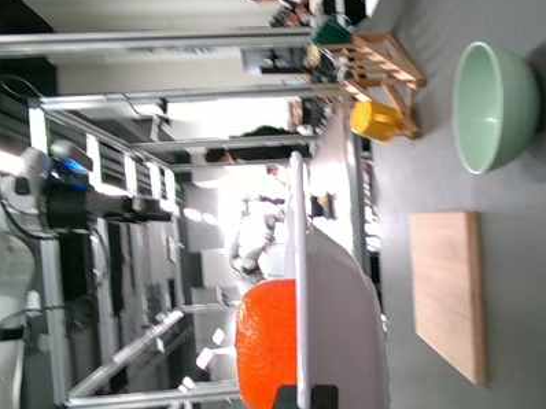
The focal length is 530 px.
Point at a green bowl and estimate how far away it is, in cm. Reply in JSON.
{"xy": [502, 94], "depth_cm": 48.2}
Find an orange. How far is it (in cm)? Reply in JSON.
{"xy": [265, 313], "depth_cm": 22.1}
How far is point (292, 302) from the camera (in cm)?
22.0
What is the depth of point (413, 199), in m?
1.050
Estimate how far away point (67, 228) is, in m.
0.806
